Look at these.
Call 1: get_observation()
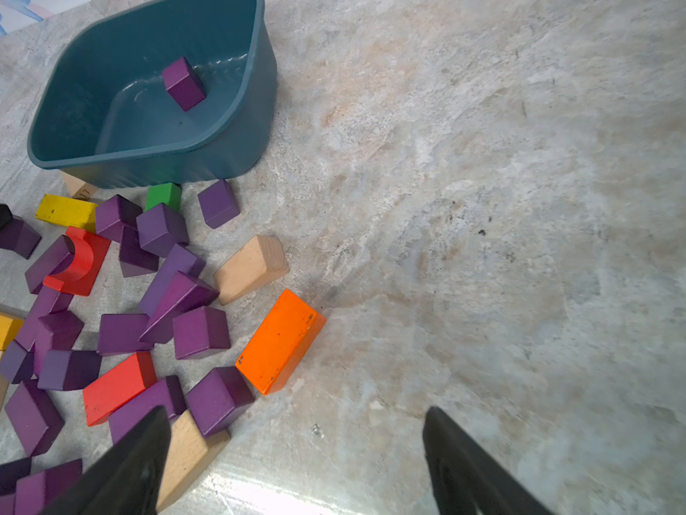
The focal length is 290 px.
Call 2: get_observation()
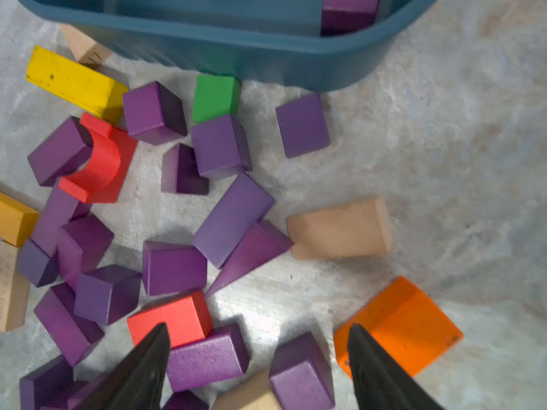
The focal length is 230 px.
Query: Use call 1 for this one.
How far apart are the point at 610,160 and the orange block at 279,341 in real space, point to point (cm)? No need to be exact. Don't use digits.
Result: Twenty-seven centimetres.
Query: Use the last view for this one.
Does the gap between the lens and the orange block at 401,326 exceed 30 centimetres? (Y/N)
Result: N.
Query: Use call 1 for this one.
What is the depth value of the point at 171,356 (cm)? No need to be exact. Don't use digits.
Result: Twenty-five centimetres.
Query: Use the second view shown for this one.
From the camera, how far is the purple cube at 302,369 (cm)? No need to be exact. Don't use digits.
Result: Fourteen centimetres.
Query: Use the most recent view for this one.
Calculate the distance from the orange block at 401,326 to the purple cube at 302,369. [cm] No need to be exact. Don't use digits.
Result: Six centimetres.
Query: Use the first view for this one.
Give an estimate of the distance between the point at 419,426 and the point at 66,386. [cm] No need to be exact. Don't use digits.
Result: Twenty-nine centimetres.
